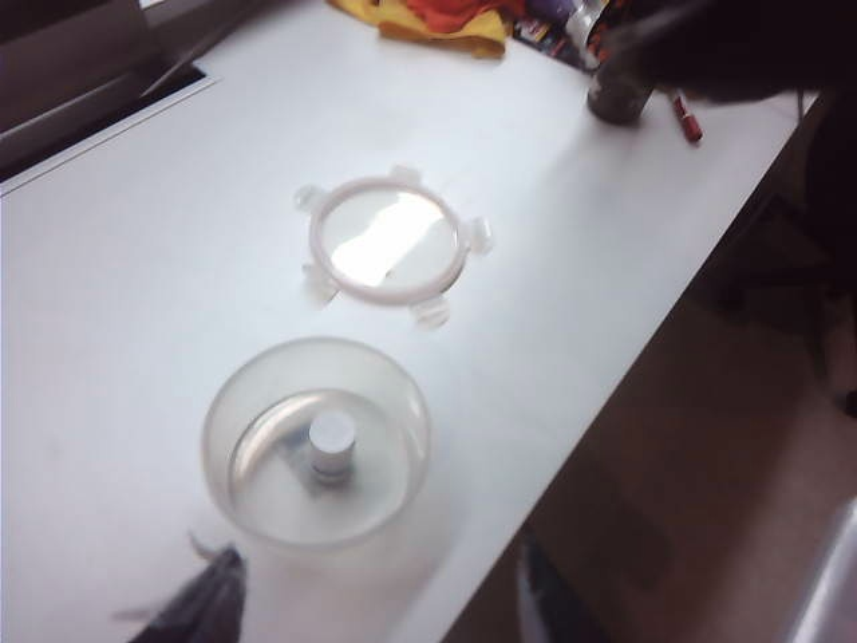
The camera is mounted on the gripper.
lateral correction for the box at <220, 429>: Left
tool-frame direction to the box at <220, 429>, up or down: Down
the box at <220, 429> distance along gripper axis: 31.3 cm
